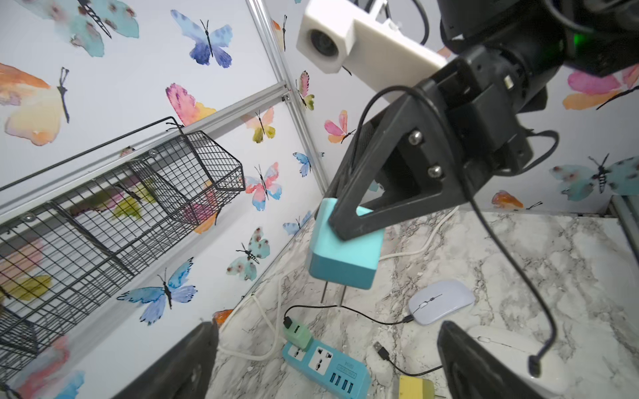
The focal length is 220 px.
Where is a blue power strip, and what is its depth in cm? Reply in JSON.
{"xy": [328, 369], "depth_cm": 36.1}
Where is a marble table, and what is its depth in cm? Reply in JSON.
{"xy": [553, 276], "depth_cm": 38.5}
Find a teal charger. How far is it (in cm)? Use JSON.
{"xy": [340, 266], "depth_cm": 11.1}
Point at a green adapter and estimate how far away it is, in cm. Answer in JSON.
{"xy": [297, 333], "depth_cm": 38.3}
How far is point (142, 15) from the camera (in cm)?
42.2
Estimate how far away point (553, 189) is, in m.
0.520
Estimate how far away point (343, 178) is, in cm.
13.3
